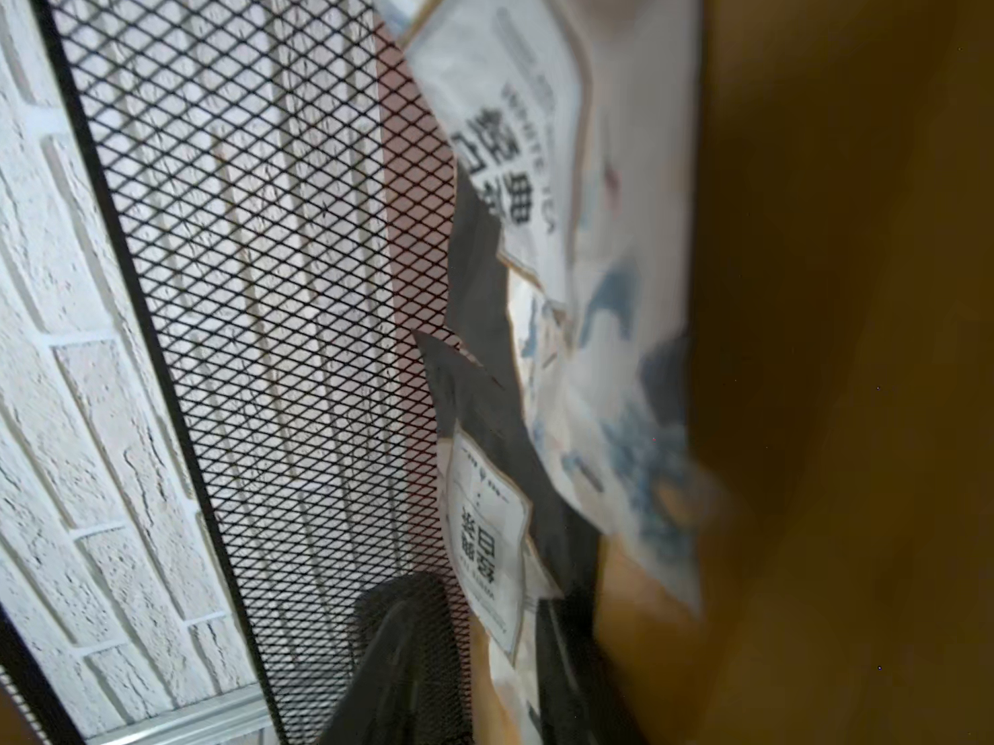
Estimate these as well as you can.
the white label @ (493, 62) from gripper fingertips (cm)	10
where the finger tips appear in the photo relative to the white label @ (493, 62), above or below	below
